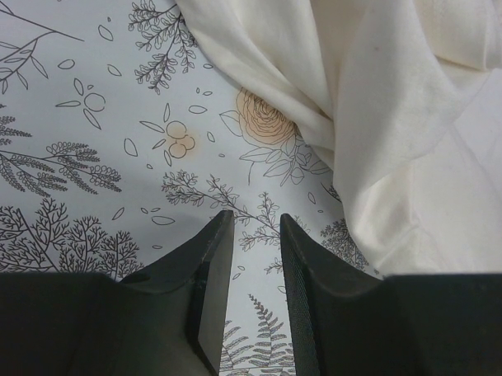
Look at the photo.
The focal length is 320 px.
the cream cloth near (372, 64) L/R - right
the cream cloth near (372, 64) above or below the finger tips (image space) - above
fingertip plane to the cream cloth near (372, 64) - 3.5 cm
